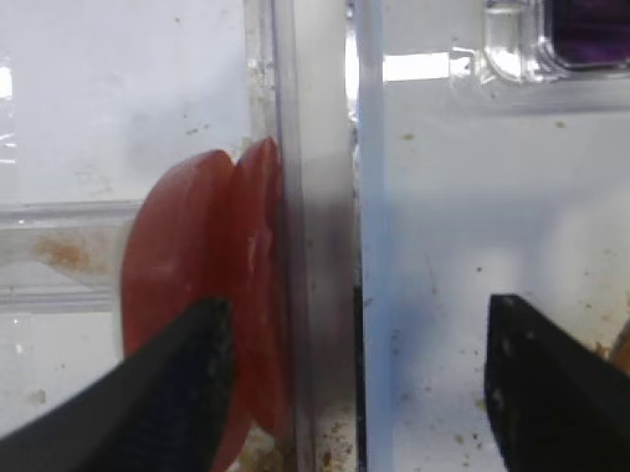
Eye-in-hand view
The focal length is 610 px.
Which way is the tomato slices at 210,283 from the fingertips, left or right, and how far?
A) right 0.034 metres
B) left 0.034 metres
B
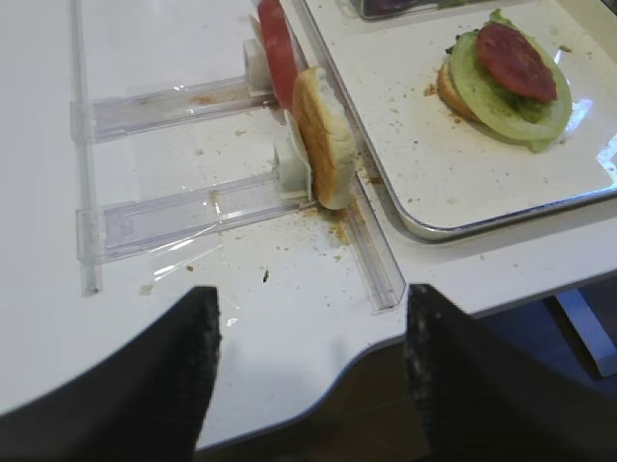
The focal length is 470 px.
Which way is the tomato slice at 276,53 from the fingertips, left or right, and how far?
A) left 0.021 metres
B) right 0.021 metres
A
